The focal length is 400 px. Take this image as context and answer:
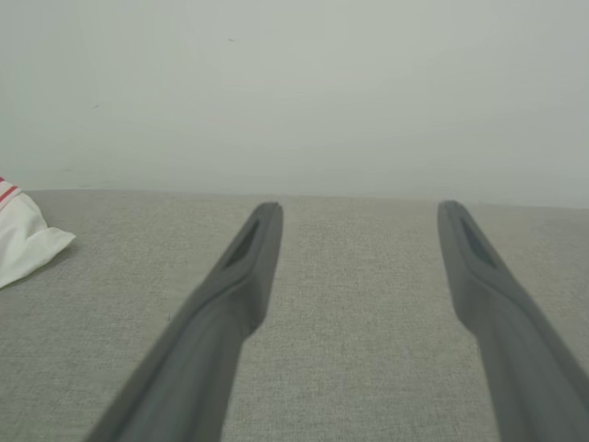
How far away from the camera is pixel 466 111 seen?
61.4 centimetres

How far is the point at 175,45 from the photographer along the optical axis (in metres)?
0.600

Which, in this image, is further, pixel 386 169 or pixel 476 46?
pixel 386 169

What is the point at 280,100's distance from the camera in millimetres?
628

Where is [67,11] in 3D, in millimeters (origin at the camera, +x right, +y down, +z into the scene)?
(-318, -296, 588)

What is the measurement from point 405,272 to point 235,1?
0.459 m

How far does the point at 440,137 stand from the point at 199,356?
0.647 m

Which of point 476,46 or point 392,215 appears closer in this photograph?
point 392,215

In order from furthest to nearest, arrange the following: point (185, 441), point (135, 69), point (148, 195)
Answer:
point (135, 69) → point (148, 195) → point (185, 441)

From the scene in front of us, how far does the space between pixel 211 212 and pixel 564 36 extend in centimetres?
60.3

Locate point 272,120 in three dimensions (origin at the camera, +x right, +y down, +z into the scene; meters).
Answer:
(-0.035, -0.164, 0.645)

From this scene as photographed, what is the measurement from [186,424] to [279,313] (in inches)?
9.78

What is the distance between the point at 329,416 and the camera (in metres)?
0.240

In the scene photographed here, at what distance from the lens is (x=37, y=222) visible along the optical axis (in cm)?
39.0

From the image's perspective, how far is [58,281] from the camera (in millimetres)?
352

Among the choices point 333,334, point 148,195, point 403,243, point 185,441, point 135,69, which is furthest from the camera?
point 135,69

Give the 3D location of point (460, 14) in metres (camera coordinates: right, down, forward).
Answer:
(0.251, -0.317, 0.544)

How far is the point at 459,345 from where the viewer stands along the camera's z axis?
0.278 metres

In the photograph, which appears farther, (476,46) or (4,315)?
(476,46)

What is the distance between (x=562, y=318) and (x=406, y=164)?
41.5 centimetres

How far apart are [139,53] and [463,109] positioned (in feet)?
1.677

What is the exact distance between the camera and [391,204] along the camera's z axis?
479 millimetres

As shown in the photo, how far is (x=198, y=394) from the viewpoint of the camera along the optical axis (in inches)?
2.69
